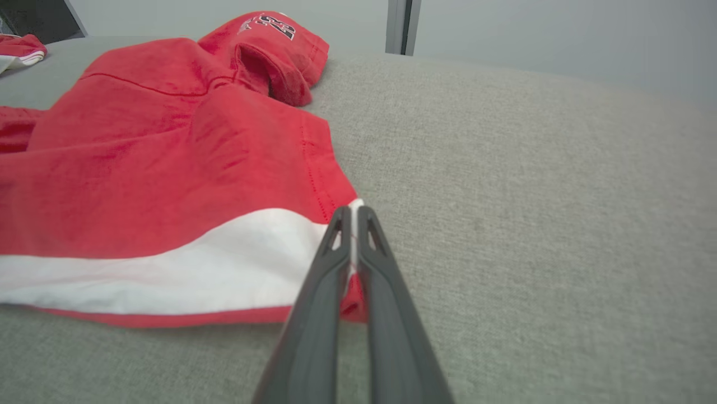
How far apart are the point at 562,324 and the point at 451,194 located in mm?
81

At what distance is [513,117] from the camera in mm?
219

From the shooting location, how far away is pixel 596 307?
0.12 m

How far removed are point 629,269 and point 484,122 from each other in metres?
0.13

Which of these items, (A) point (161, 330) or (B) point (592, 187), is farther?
(B) point (592, 187)

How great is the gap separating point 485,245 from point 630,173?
5.21 inches

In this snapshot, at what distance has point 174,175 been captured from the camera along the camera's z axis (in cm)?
13.7

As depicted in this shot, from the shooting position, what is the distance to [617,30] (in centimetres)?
45.7

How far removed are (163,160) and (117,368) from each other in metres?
0.10

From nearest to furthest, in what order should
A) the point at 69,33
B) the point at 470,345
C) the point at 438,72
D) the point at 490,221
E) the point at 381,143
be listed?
the point at 470,345
the point at 490,221
the point at 381,143
the point at 438,72
the point at 69,33

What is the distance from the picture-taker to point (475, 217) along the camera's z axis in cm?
15.0

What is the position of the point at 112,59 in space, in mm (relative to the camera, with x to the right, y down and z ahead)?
(-153, -88, 164)

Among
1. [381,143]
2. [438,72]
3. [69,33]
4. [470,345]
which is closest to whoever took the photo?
[470,345]

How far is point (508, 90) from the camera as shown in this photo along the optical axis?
258mm

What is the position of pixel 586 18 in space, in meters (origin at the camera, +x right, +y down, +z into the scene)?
(0.410, -0.321, 0.463)

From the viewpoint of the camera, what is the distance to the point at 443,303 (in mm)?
121

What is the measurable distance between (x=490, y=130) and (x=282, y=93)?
0.16 meters

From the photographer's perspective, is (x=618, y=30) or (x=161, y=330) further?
(x=618, y=30)

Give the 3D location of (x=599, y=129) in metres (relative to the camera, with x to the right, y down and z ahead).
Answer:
(0.195, -0.056, 0.212)

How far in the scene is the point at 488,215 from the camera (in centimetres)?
15.1

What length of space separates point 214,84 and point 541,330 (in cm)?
21.8

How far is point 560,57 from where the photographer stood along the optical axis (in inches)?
20.26

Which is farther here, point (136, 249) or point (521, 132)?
point (521, 132)
